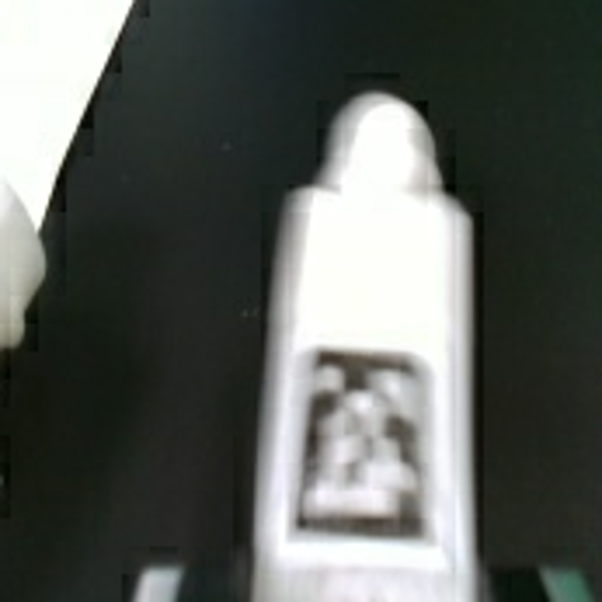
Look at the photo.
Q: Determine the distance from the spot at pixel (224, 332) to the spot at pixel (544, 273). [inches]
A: 3.2 in
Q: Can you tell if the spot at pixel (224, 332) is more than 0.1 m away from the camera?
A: Yes
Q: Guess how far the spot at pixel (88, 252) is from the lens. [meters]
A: 0.146 m
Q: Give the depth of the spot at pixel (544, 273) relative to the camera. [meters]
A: 0.139 m
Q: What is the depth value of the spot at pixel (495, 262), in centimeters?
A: 14.0 cm
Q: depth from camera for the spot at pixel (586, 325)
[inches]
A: 5.2 in
